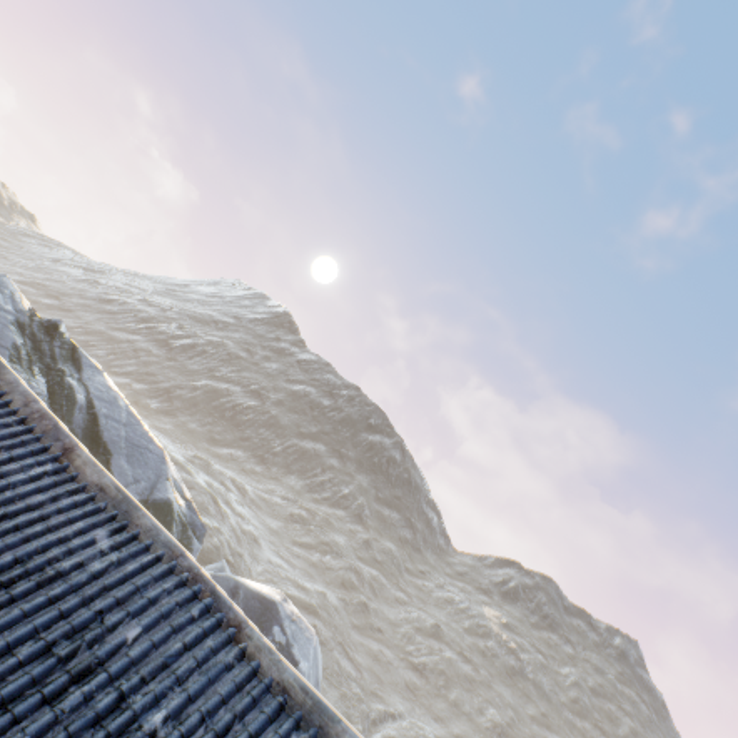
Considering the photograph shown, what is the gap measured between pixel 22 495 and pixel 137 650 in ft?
7.14

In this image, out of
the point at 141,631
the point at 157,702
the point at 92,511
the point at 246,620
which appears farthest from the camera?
the point at 92,511

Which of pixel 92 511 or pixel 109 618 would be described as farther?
pixel 92 511

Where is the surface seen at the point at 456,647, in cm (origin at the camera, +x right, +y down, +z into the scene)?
(1135, 3573, 6998)

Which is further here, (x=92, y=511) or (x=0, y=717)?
(x=92, y=511)

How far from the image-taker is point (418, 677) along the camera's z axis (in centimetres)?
5712

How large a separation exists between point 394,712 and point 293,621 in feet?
87.0

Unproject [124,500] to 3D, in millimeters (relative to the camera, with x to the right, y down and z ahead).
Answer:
(-2678, 1428, 5967)

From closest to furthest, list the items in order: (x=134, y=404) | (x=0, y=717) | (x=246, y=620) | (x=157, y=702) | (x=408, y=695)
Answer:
(x=0, y=717), (x=157, y=702), (x=246, y=620), (x=408, y=695), (x=134, y=404)

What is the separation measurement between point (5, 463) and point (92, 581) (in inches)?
73.4

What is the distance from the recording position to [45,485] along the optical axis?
587cm

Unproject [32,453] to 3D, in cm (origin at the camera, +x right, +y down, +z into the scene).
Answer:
(-381, 95, 618)

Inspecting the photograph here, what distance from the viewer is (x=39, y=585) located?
4931 mm

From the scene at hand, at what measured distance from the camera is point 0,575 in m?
4.93

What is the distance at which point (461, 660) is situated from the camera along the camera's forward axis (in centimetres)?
6755

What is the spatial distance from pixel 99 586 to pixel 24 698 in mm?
1000

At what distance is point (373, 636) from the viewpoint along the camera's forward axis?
5773 centimetres

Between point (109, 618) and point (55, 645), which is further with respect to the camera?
point (109, 618)

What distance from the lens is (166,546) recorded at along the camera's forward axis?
5.66 metres

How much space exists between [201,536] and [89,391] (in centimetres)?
846

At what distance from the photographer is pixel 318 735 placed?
4.70 m

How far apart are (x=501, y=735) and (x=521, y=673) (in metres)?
21.4

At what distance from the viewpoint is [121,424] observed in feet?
73.6
